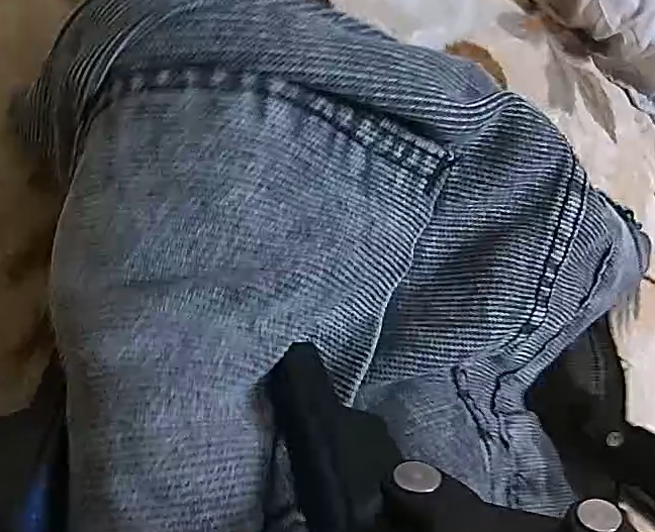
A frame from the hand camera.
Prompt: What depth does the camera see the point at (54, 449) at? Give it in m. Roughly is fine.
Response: Approx. 0.09m.

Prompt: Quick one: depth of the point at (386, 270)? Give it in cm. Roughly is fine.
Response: Approx. 12cm.

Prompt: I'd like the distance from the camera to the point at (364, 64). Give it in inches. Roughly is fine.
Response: Approx. 4in.

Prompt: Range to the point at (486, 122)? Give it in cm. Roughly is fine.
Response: Approx. 13cm.

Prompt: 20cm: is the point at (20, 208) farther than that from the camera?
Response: No.

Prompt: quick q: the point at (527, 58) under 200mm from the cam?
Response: No.

